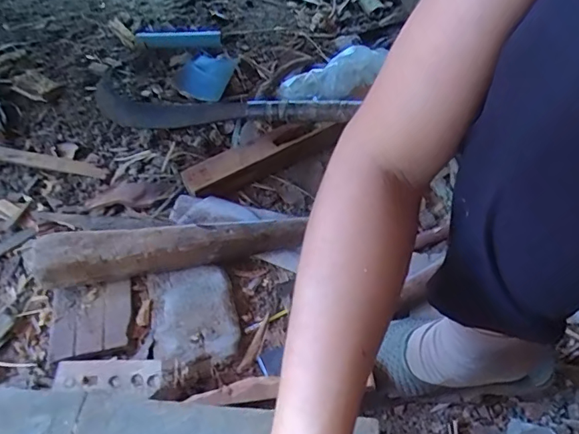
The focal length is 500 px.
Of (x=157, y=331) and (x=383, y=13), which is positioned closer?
(x=157, y=331)

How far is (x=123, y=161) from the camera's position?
751mm

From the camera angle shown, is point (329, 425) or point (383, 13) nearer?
point (329, 425)

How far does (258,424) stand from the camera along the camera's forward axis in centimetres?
40.8

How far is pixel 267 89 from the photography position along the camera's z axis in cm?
77.1

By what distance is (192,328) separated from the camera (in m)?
0.566

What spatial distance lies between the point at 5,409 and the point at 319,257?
12.95 inches

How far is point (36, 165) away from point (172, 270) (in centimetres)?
32.9

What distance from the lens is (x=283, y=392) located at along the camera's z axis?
0.952 ft

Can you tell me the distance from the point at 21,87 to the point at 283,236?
575 millimetres

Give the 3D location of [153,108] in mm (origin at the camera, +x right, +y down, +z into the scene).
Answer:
(-217, -173, 790)

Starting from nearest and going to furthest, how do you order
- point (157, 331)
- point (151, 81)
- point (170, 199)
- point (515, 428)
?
point (515, 428)
point (157, 331)
point (170, 199)
point (151, 81)

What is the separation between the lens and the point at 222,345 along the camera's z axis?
1.817 ft

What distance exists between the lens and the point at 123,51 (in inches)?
35.46

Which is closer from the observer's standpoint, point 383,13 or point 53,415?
point 53,415

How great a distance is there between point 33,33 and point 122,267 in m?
0.684

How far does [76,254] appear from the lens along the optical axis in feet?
1.850

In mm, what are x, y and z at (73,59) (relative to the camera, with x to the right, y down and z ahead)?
(-388, -283, 892)

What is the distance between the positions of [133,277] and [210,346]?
0.136m

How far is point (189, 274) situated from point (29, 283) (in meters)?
0.210

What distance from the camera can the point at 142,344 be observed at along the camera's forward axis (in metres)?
0.566

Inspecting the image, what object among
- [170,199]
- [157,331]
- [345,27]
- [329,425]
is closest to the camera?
[329,425]

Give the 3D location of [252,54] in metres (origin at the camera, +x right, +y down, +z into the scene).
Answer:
(-0.066, -0.288, 0.877)
